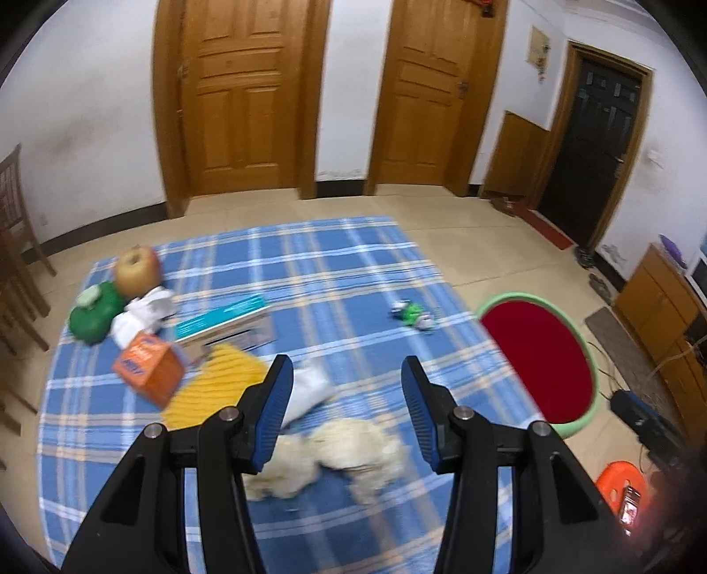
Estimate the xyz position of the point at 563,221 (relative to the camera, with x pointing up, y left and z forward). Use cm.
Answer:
(70.5, -213.9, 204.0)

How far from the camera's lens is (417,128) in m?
1.787

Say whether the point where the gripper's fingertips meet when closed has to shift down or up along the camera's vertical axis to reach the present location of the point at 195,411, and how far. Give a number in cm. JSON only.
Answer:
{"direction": "down", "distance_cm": 4.7}

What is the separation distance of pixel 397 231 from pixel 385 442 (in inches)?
13.75

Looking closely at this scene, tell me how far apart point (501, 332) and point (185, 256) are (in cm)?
52.6

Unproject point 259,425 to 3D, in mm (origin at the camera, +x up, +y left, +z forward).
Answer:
(-41, 28, 72)

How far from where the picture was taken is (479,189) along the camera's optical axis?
7.089 feet

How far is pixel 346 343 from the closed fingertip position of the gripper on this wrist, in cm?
13.8

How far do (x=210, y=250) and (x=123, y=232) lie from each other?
5.361 ft

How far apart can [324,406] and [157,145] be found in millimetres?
1667

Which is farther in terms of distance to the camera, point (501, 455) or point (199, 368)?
point (199, 368)

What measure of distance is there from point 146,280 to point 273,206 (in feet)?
4.846

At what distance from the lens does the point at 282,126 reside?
1492 mm

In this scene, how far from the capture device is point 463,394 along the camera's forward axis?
23.4cm

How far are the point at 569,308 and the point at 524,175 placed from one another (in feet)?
5.307

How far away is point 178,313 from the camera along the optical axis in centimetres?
26.7

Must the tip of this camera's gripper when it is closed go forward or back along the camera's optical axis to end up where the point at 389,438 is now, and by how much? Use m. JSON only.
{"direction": "forward", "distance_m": 0.042}

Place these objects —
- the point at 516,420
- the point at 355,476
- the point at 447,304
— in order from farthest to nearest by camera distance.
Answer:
1. the point at 447,304
2. the point at 516,420
3. the point at 355,476

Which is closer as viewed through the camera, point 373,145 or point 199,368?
point 199,368

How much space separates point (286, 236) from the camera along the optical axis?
1.296 feet

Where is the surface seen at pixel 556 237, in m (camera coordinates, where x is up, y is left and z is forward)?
(0.503, -1.896, 1.930)

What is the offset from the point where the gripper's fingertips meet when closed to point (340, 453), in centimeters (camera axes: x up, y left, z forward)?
(-7.2, 0.7, 2.7)

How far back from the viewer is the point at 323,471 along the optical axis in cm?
17.4

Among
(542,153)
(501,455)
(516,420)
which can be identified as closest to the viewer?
(501,455)

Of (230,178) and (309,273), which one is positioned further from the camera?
(230,178)

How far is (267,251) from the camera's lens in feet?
1.194

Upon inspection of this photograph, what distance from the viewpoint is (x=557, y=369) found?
0.367 meters
